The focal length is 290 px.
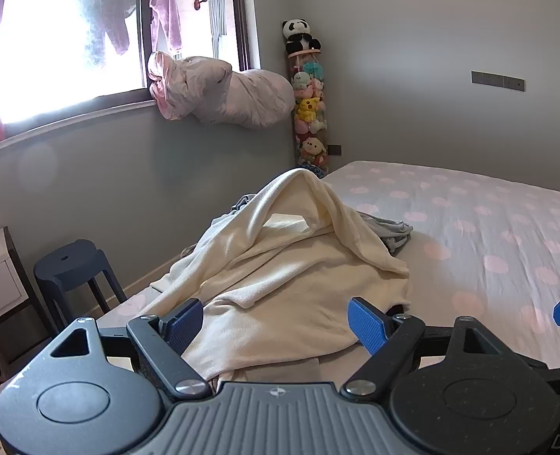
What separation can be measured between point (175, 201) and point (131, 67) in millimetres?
811

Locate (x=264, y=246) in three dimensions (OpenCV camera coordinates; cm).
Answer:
(-2.3, 2.9, 43.7)

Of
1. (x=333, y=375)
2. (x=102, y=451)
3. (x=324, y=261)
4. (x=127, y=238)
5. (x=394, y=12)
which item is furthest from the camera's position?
(x=394, y=12)

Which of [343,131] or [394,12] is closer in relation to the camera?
[394,12]

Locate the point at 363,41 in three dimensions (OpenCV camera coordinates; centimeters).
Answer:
(63.4, -140.8, 180.5)

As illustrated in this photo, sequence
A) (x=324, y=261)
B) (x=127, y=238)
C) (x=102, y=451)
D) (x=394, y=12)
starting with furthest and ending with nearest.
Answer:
(x=394, y=12) → (x=127, y=238) → (x=324, y=261) → (x=102, y=451)

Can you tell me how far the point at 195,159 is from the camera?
1.538 meters

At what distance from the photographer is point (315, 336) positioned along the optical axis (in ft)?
1.168

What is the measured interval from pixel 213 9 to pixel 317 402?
3.348 metres

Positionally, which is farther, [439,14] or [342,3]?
[342,3]

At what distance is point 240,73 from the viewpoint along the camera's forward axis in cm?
171.7

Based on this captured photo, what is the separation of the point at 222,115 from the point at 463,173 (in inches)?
50.25

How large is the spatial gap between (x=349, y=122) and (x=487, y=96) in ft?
3.680

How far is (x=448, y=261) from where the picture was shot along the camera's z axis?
0.579 metres

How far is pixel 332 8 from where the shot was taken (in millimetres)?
1786

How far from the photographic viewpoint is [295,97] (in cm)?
208.3

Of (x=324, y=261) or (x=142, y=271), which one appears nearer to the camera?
(x=324, y=261)

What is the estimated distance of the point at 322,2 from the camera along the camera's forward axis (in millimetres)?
1799

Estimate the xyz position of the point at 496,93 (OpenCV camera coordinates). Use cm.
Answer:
(150.6, -93.4, 142.5)

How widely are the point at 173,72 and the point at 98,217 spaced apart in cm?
73.6

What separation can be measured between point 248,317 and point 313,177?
220 mm

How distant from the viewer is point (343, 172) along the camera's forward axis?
1.280 metres

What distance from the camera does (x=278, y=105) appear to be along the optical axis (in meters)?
1.811
